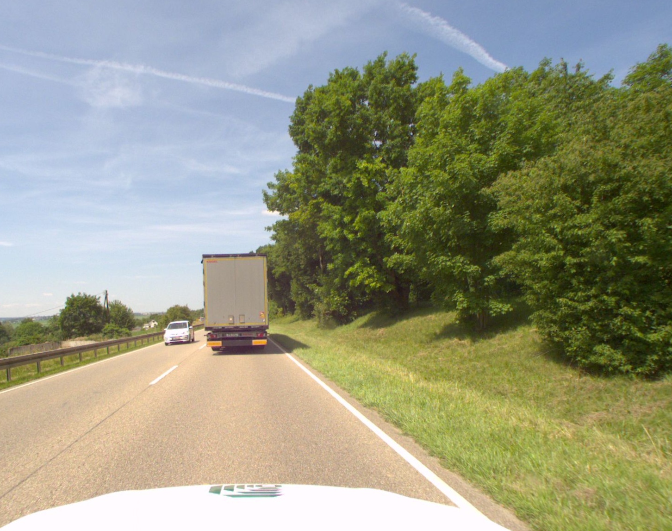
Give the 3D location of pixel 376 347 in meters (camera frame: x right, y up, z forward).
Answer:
(1.54, -3.46, 19.49)

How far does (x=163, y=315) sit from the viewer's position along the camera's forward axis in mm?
66436

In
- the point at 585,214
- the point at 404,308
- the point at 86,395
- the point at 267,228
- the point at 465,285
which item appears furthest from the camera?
the point at 267,228

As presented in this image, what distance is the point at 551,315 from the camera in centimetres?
1129

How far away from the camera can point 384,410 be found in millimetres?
6846

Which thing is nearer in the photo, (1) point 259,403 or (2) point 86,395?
(1) point 259,403

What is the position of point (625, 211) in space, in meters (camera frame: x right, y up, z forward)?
(4.97, 0.86, 9.48)

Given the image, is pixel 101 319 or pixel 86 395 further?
pixel 101 319

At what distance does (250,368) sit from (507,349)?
762 centimetres

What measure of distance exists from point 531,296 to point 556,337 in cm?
118

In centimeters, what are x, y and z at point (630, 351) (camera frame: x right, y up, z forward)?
(537, -168, 976)

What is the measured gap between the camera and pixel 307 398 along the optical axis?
810 centimetres

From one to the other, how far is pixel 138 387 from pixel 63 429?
367cm

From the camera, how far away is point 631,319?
950 cm

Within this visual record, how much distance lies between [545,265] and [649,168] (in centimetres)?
265

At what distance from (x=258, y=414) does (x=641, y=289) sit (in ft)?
24.3

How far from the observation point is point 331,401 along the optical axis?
781cm

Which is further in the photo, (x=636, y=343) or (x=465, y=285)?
(x=465, y=285)

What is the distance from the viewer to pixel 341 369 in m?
11.2

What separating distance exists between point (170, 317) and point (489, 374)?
60990mm

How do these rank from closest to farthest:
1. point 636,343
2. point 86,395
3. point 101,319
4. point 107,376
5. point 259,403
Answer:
point 259,403, point 86,395, point 636,343, point 107,376, point 101,319

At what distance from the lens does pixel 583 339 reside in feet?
33.6

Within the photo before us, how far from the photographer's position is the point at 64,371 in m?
13.7
